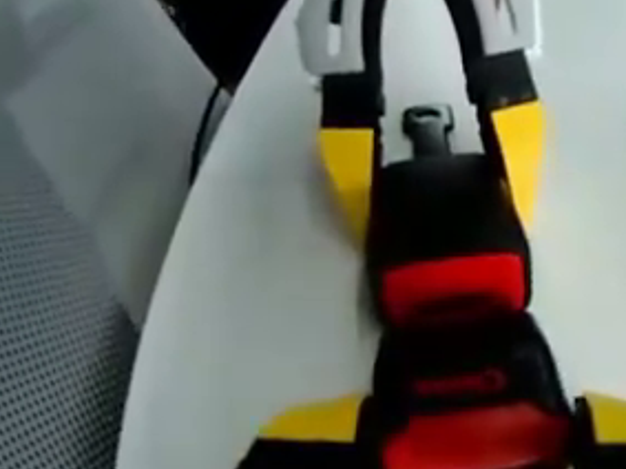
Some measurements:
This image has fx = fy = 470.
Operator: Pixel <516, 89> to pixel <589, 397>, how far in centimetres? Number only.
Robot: 11.6
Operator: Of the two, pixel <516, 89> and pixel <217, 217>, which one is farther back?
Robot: pixel <217, 217>
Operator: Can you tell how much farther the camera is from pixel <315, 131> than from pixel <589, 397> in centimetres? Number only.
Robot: 18.0
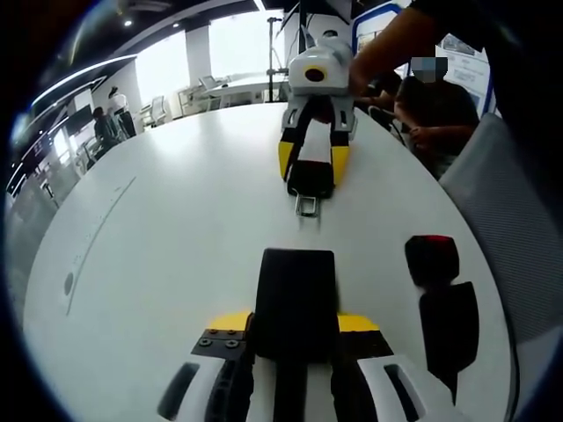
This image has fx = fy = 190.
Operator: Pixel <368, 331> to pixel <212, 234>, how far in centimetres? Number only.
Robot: 15.7
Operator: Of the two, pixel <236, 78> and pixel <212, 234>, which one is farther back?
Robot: pixel <236, 78>
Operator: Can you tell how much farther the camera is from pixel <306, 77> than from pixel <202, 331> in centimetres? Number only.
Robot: 7.1
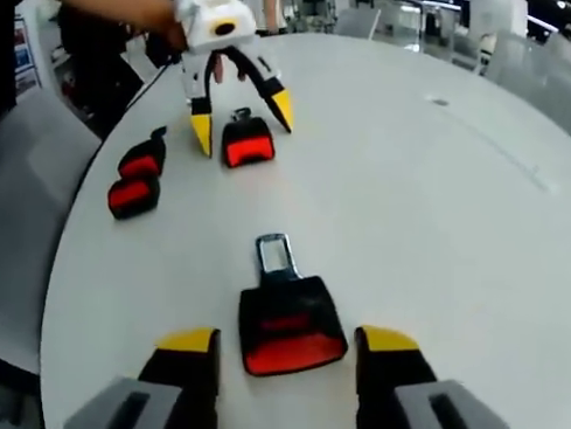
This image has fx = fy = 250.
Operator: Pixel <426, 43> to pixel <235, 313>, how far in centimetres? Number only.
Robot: 595.1
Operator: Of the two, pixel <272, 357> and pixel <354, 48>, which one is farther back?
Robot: pixel <354, 48>
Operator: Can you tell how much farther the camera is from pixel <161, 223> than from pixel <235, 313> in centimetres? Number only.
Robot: 5.8
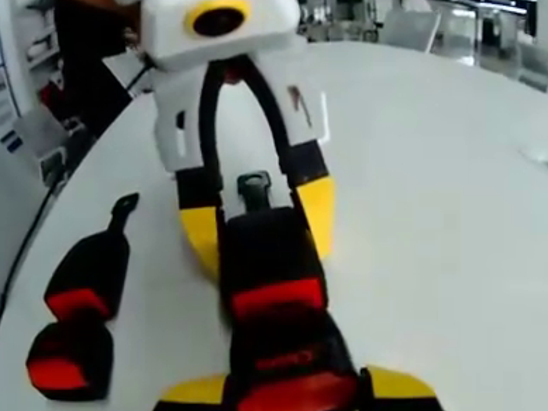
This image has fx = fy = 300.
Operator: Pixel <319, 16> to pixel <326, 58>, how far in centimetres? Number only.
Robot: 509.6
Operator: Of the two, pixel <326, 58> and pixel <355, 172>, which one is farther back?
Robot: pixel <326, 58>
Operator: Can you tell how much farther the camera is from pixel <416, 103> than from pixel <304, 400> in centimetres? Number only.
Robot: 32.7
